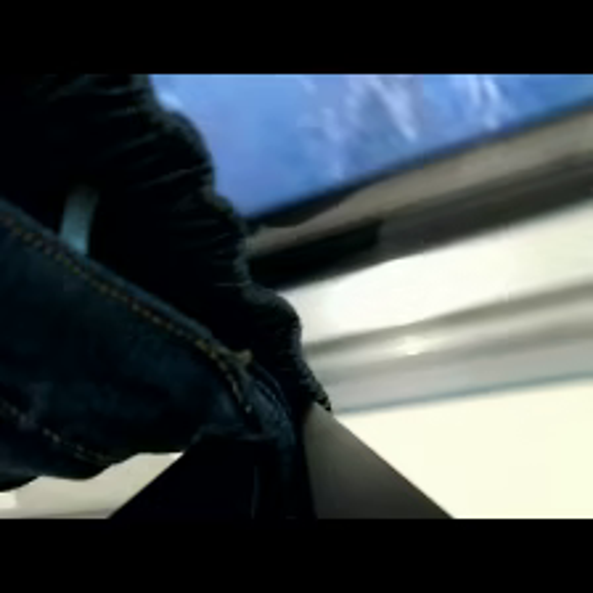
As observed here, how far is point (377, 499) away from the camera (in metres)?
0.10

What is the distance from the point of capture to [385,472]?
11.3 centimetres

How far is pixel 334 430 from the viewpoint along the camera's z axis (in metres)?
0.14
